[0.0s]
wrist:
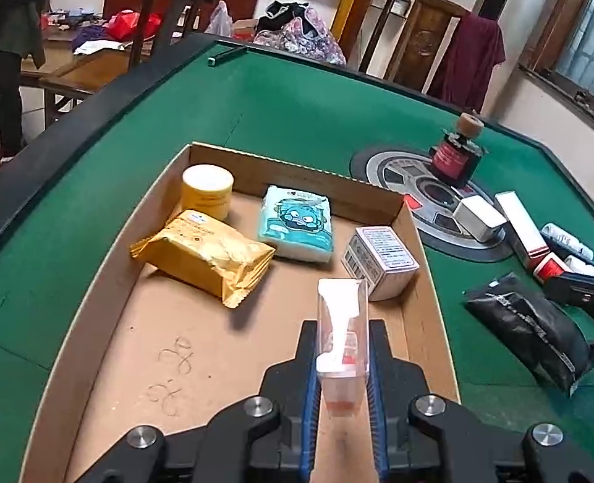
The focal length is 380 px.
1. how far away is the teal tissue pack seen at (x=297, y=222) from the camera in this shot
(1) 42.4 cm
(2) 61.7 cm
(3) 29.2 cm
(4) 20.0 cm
(3)
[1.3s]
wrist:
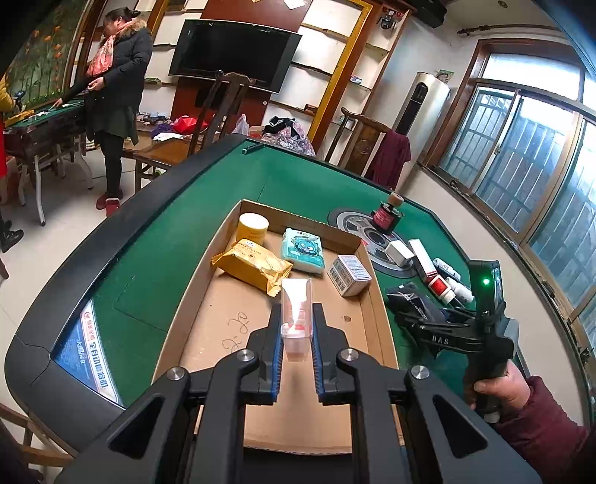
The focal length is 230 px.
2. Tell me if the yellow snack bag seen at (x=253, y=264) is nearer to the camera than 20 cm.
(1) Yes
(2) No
(2)
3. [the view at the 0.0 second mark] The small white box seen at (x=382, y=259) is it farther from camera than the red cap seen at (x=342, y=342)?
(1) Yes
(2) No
(1)
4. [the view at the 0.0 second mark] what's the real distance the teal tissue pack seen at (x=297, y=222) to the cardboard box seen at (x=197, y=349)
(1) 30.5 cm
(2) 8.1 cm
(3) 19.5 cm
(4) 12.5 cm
(4)
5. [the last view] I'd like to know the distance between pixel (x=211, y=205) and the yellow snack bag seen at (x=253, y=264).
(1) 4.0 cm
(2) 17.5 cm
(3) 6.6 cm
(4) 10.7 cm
(2)
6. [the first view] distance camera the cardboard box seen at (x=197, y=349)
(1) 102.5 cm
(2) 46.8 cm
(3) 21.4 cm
(3)
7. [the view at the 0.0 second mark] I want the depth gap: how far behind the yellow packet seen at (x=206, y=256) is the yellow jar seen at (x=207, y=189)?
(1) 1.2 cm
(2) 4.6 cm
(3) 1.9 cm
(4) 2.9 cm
(2)
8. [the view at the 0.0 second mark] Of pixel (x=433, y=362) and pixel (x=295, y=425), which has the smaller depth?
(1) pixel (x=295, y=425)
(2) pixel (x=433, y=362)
(1)
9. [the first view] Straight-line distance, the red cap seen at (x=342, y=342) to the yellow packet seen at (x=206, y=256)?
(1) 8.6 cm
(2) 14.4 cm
(2)
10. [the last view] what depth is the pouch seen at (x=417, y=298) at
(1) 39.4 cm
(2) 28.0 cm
(2)
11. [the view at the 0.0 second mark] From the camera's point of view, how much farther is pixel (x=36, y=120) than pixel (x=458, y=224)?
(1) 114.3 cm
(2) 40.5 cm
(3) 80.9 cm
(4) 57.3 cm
(1)
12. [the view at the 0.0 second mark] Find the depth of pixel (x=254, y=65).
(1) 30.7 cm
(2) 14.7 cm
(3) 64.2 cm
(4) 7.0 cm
(3)
